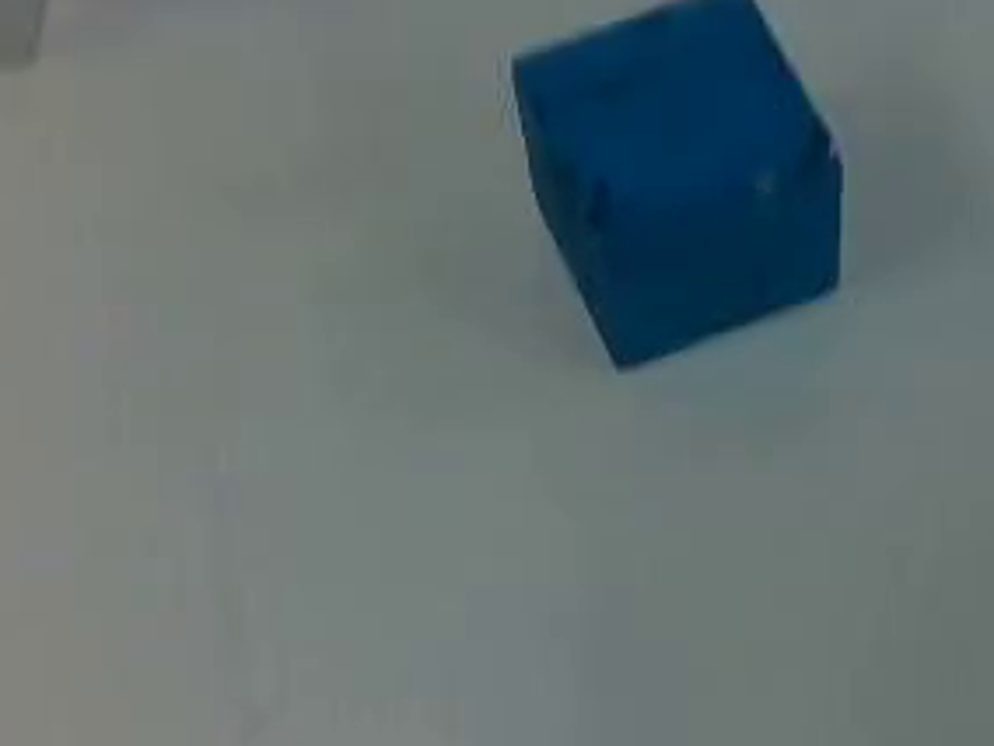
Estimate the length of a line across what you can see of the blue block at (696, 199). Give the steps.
Real size ≈ 6.5 cm
Opposite edges: (627, 17), (744, 325)
Apparent size = sqrt((744 - 627)^2 + (325 - 17)^2) = 329 px
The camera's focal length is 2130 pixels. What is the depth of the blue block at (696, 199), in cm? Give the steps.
Distance = focal length * real size / apparent size = 2130 * 6.5 / 329 = 42.1 cm
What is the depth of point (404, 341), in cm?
44.2
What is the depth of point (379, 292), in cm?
44.8
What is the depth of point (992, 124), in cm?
46.2
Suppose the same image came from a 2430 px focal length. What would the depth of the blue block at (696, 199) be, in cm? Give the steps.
Distance = focal length * real size / apparent size = 2430 * 6.5 / 329 = 48.0 cm
